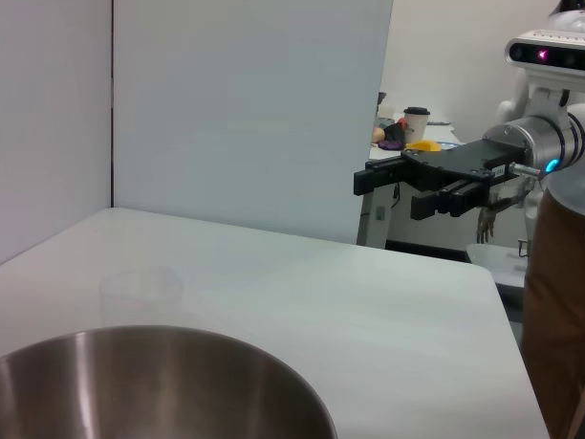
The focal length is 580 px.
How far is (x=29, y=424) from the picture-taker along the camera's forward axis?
36.1 centimetres

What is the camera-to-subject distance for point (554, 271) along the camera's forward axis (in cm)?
124.2

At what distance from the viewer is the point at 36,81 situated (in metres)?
0.700

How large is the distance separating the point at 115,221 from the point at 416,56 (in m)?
1.868

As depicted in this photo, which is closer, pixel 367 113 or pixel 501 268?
pixel 367 113

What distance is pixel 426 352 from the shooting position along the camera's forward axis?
23.62 inches

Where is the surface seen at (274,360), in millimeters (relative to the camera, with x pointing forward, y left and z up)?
(399, 12, -97)

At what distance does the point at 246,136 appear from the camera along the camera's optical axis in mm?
873

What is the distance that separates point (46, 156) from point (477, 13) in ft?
6.746

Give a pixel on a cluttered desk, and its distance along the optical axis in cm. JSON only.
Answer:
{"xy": [444, 135], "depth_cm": 220.4}

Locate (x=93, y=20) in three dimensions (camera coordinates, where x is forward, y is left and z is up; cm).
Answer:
(80.3, 27.4, 27.3)

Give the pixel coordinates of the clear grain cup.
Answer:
(140,291)

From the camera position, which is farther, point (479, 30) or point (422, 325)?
point (479, 30)

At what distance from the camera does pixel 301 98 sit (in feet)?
2.766

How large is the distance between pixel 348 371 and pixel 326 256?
0.289 m

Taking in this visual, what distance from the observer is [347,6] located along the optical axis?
0.796 m

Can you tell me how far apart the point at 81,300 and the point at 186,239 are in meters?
0.227

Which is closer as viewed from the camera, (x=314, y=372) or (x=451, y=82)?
(x=314, y=372)

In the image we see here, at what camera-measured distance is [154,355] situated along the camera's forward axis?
411mm
